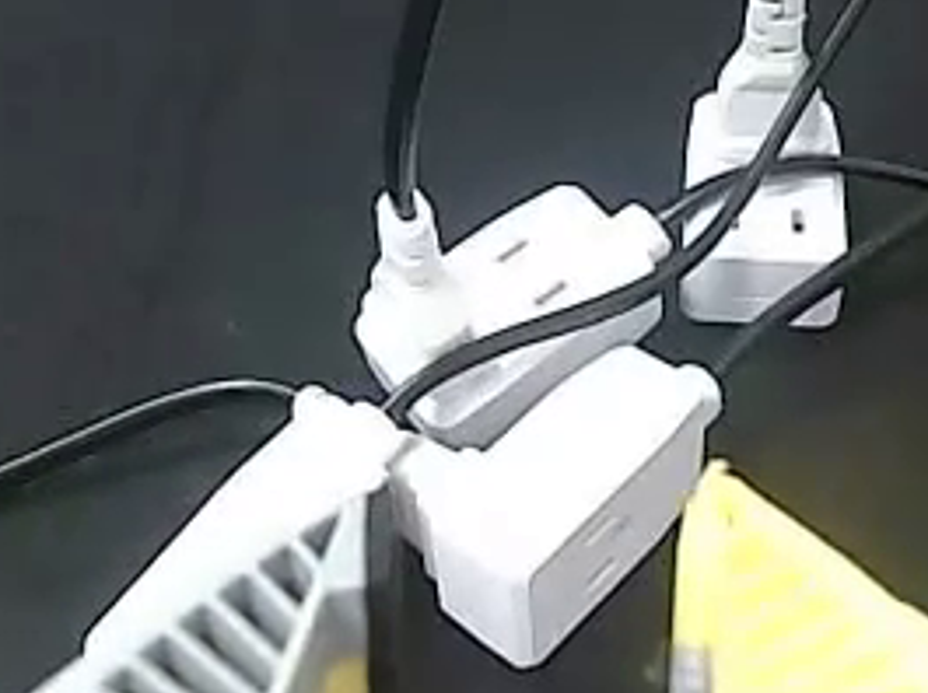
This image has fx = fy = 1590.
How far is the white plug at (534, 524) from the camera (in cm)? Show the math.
True size ≈ 4.8 cm
Endpoints: (431, 576), (700, 441)
Apparent size = √((700 - 431)² + (576 - 441)²) = 301 px
Distance from the camera = focal length · true size / apparent size = 1590 · 4.8 / 301 = 25.4 cm
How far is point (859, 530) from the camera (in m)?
0.266
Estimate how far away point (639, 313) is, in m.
0.272
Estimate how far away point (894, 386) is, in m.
0.286
